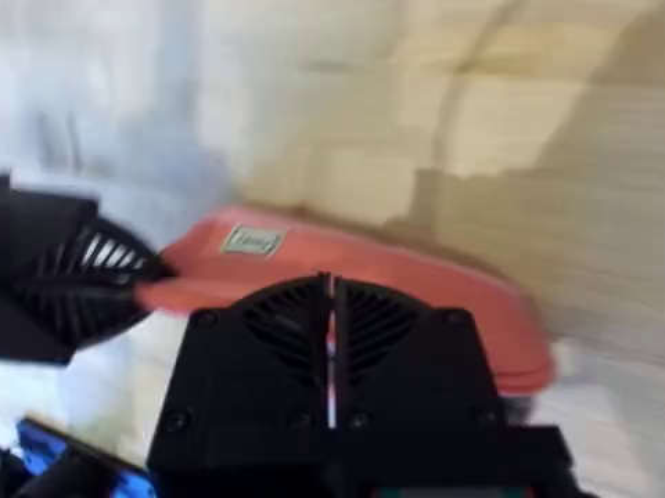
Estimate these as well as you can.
**Question:** Let me check the distance from the point at (190, 20) to the point at (132, 152). Use mm.
**Answer:** 108 millimeters.

**Question:** which one closer to camera, the point at (529, 466) or the point at (280, 67)?
**Answer:** The point at (529, 466).

**Question:** Check if the point at (218, 410) is closer to camera than the point at (75, 242).
**Answer:** Yes.

